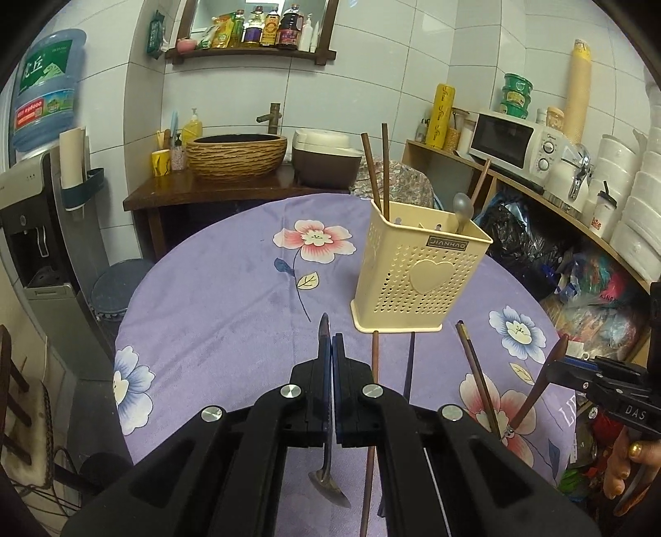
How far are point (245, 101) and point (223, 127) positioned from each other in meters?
0.154

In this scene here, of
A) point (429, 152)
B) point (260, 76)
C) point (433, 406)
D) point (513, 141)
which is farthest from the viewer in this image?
point (429, 152)

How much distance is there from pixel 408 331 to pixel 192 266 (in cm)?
34.8

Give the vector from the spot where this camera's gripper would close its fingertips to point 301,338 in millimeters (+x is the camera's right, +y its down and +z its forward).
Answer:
(-36, 39, 167)

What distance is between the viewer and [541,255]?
0.634m

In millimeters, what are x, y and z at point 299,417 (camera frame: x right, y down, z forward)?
(-10, 44, 71)

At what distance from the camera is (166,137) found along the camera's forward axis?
81.3 cm

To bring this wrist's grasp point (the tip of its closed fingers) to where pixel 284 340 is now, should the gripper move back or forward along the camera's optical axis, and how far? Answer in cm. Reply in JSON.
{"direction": "forward", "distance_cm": 16.1}

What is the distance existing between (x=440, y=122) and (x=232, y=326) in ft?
4.178

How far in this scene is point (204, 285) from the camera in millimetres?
342

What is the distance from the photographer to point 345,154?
28.67 inches

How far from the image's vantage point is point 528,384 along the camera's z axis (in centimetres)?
26.6

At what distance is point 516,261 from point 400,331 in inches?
25.81

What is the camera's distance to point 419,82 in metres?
1.027

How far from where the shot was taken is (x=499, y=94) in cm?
76.6

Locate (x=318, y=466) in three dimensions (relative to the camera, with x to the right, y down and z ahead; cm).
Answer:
(-1.1, 16.7, 17.9)

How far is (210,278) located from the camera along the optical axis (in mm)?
356

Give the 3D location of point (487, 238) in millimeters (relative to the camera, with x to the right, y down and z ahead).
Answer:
(184, -46, 255)

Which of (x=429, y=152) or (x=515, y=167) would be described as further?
(x=429, y=152)

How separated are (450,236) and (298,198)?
43.1 cm

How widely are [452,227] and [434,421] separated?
297 millimetres

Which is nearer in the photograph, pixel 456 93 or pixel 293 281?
pixel 293 281

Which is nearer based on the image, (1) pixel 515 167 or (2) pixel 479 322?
(2) pixel 479 322

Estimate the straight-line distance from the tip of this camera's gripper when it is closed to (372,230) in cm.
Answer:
17.7

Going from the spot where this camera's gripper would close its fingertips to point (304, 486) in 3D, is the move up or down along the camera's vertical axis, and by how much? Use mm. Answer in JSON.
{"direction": "down", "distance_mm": 144}

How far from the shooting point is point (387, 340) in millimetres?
315

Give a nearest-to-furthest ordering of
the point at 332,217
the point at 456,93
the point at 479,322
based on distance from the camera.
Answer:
the point at 479,322, the point at 332,217, the point at 456,93
